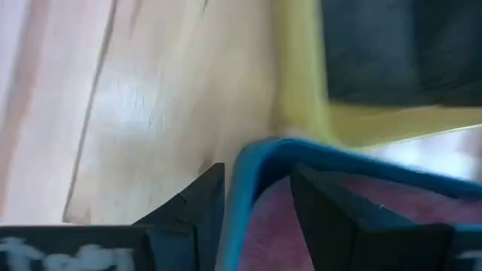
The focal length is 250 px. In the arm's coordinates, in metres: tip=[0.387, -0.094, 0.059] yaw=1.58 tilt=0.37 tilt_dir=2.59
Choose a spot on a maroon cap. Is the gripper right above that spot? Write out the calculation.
Maroon cap: pixel (271, 219)
Going straight down, the gripper lands at: (236, 157)
Offset right in the picture ≈ 0.015 m
Offset up in the picture ≈ -0.032 m
Picture right, in the arm's axes = (cos(yaw), sin(yaw)) = (cos(1.58), sin(1.58)) = (-0.009, 1.000)
Picture up, in the arm's axes = (-sin(yaw), cos(yaw)) = (-1.000, -0.009)
Move = offset right × picture right + offset up × picture up = 0.015 × (-0.009, 1.000) + (-0.032) × (-1.000, -0.009) = (0.032, 0.015) m
Target = tip + move = (0.387, -0.094) + (0.032, 0.015) = (0.419, -0.079) m
Distance to move = √(0.032² + 0.015²) = 0.035 m
Lined up (within 0.02 m)? 0.035 ≥ 0.02, so no
